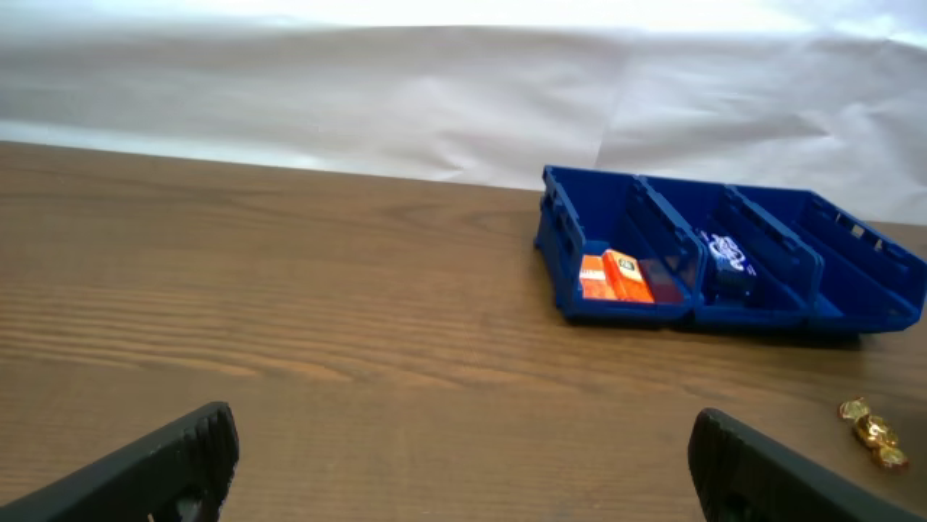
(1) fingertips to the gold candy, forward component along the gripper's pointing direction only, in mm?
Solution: 183 mm.
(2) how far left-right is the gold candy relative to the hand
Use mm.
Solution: 280 mm to the right.
